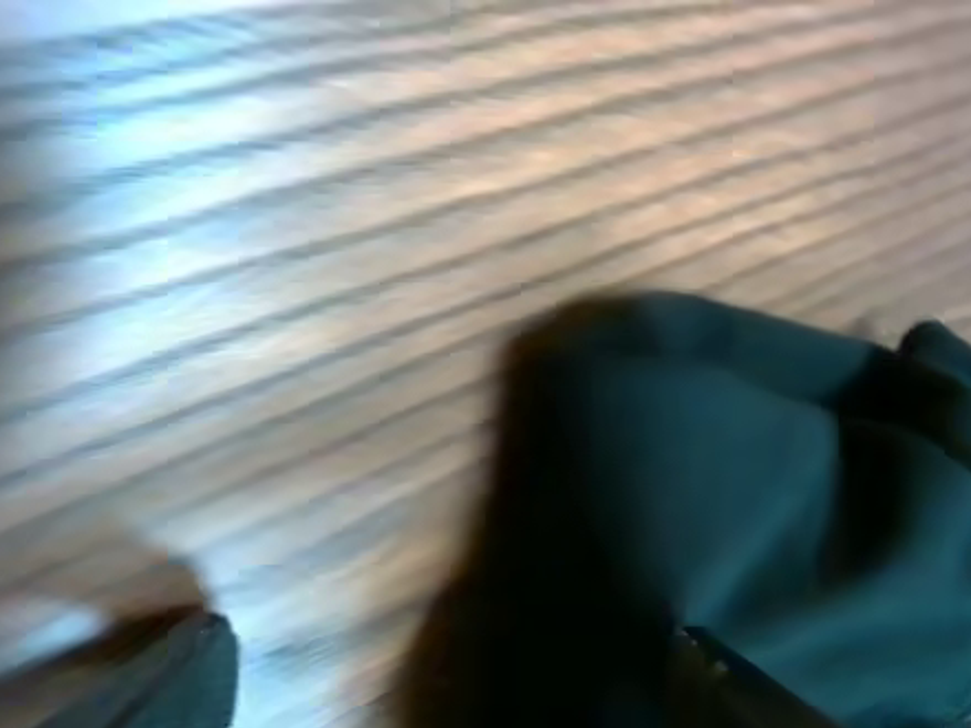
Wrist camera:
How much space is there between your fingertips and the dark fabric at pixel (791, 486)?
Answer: Around 2.8 inches.
